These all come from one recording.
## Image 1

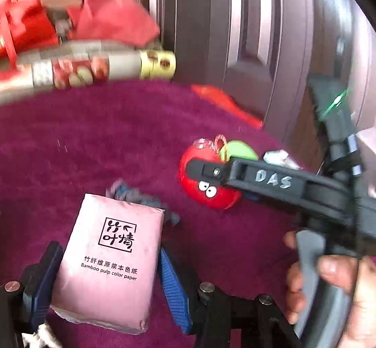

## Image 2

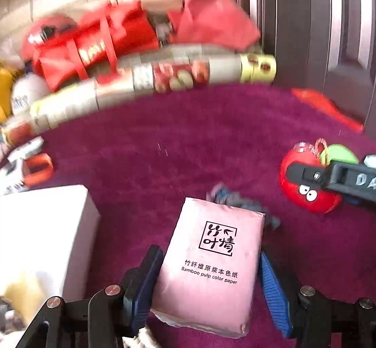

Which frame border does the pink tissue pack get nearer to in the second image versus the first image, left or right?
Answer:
Right
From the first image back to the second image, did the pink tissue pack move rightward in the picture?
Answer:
Yes
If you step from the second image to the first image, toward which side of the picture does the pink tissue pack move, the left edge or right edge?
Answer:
Left edge
